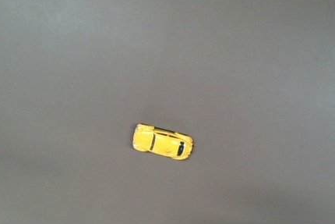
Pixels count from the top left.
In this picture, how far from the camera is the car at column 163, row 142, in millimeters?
Maybe 517 mm.
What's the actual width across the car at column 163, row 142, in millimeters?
That'd be about 42 mm.
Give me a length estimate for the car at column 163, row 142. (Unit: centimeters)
About 10.8 cm.
